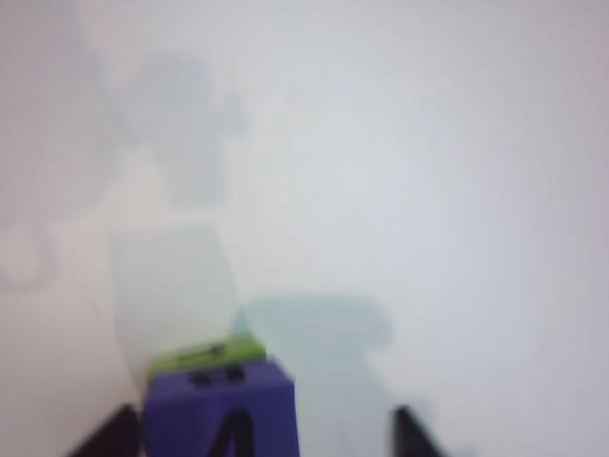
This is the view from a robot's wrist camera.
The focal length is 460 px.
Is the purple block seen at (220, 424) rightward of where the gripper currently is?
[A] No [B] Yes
[A] No
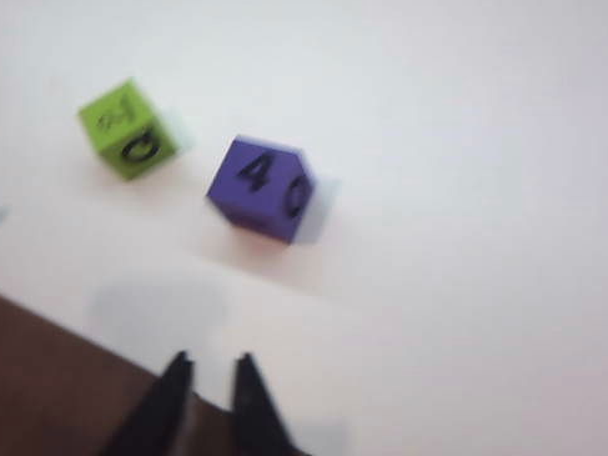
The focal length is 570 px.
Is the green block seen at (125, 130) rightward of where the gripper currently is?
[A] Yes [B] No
[B] No
